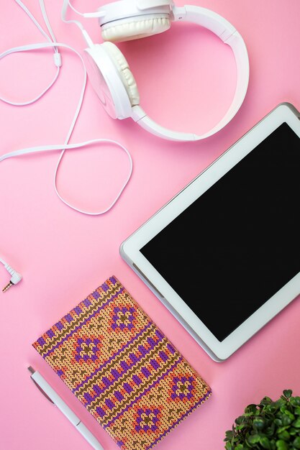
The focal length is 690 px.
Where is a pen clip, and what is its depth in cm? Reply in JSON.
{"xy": [39, 387], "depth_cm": 78.2}
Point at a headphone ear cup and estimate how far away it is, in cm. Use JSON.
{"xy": [135, 27], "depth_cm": 71.4}
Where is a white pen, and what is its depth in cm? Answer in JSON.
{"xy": [63, 407], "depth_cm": 77.8}
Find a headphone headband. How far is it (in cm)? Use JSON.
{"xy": [241, 70], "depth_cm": 77.8}
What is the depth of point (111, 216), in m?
0.795
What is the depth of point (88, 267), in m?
0.795
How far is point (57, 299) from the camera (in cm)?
79.3
